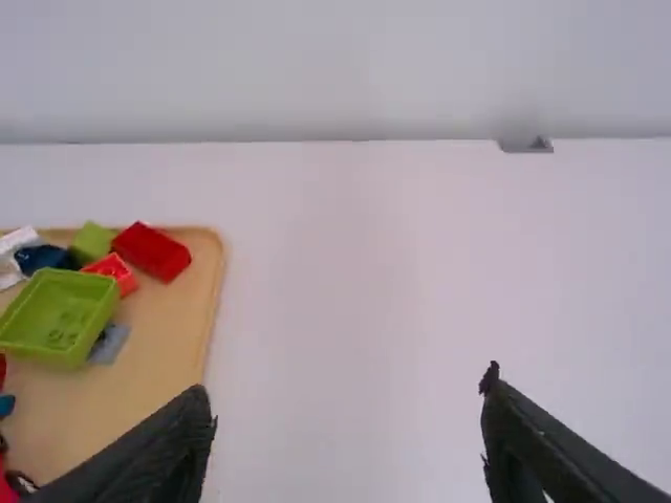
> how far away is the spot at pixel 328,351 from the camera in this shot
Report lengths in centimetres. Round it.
32cm
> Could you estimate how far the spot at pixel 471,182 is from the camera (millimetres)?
464mm
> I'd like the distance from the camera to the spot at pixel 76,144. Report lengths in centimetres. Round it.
51cm
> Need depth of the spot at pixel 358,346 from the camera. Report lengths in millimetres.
323mm
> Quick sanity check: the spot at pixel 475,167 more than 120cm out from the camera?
no
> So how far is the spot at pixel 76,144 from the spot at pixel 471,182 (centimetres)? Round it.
49cm
